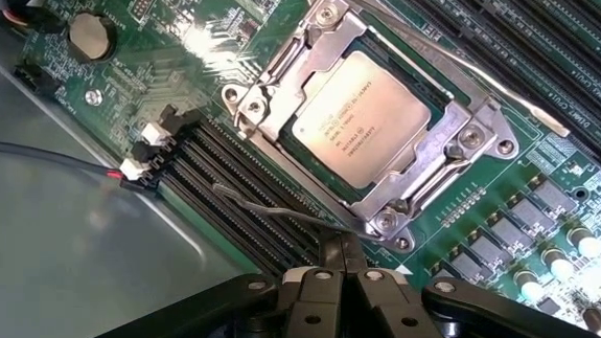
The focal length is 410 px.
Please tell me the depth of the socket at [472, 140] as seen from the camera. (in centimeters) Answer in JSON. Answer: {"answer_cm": 15.0}
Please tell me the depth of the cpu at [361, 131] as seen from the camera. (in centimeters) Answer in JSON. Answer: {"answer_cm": 15.7}
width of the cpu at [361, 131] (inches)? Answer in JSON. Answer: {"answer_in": 1.7}
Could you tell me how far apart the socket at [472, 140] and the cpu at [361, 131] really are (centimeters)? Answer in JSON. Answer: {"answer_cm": 4.1}
